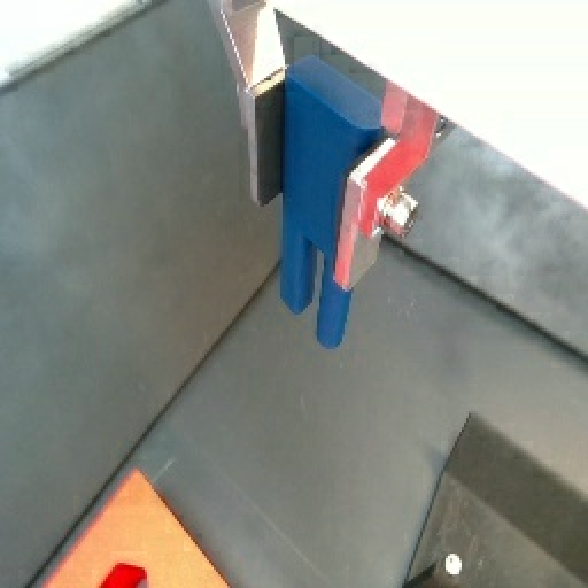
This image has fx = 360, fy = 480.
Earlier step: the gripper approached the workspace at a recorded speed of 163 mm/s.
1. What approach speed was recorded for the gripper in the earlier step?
The recorded approach speed was 163 mm/s.
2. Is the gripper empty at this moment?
No, it is not.
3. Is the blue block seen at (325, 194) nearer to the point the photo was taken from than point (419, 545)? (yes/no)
yes
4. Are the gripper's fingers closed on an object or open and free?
Closed on an object.
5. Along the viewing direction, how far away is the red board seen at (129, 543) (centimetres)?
21.7 centimeters
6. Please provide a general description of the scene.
A gripper with two metal fingers holds a blue piece with two prongs above a dark grey surface bordered by dark grey walls. An orange board with a red part on it lies at the lower left, and a black object is visible at the lower right.
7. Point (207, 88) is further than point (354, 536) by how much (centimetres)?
7.3 centimeters
